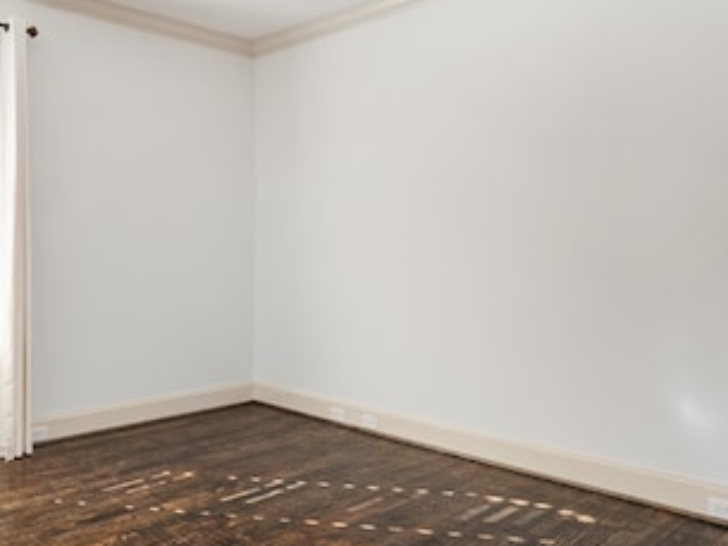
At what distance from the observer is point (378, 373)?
5.02 m

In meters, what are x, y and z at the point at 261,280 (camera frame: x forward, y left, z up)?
(5.88, 0.87, -0.06)

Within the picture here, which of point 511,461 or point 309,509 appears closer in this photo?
point 309,509

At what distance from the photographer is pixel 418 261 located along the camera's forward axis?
475 cm

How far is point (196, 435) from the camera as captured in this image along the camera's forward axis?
191 inches

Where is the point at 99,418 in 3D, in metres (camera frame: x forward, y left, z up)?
(4.85, 1.86, -1.01)

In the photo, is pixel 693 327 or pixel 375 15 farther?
pixel 375 15

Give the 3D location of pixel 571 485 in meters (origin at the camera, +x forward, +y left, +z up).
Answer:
(3.98, -1.13, -1.16)

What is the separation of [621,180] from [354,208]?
1984 mm

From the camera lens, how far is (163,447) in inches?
179

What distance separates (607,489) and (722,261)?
1336 millimetres

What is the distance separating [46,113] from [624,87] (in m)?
3.59

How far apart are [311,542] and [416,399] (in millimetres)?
1733

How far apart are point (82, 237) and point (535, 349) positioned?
10.2 feet

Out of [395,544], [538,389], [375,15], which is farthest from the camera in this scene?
[375,15]

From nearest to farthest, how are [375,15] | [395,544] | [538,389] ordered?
[395,544] < [538,389] < [375,15]

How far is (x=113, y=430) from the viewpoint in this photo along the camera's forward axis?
4.90 m

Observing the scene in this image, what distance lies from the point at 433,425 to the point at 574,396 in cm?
102

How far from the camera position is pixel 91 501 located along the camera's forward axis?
11.8 feet

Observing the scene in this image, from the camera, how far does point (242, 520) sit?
11.2ft

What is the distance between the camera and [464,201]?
14.7 feet

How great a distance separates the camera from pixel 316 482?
13.0 feet
